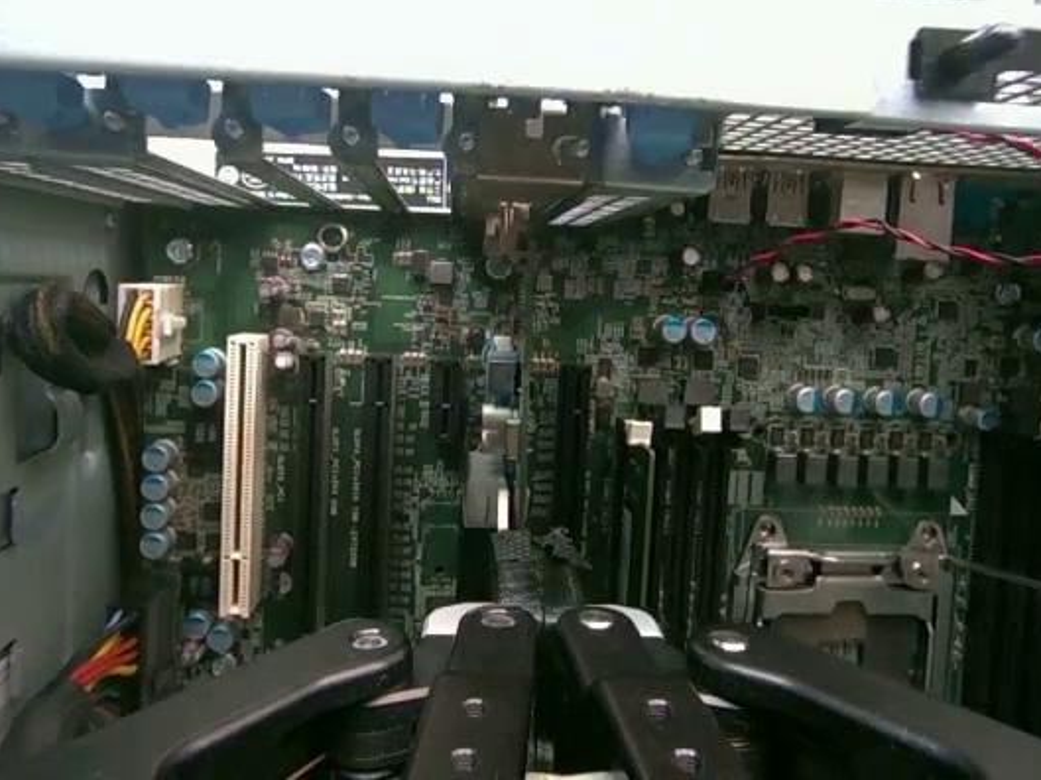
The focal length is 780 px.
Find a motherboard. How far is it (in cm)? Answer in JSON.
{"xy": [727, 430], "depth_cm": 23.6}
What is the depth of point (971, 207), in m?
0.248
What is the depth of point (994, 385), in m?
0.258
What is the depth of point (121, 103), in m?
0.133
